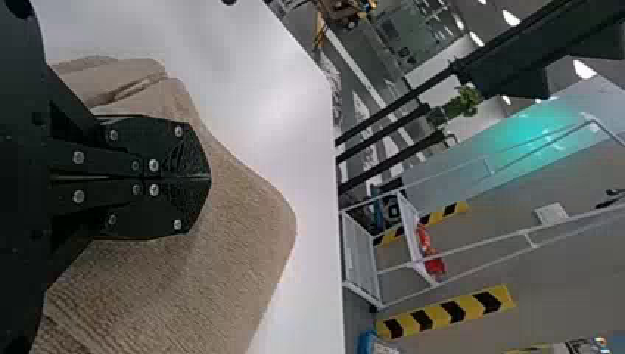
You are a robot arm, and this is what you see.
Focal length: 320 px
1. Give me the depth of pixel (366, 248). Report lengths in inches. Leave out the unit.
88.5
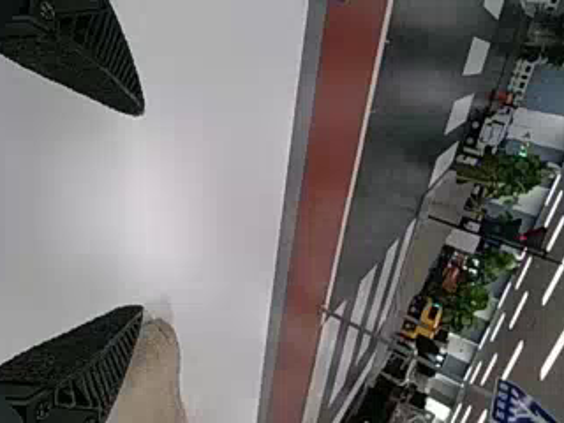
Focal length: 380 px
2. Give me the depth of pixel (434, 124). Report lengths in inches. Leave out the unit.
211.1
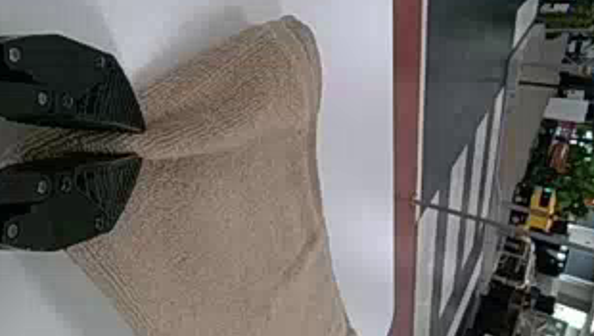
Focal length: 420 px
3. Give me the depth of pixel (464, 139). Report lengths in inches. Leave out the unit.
185.6
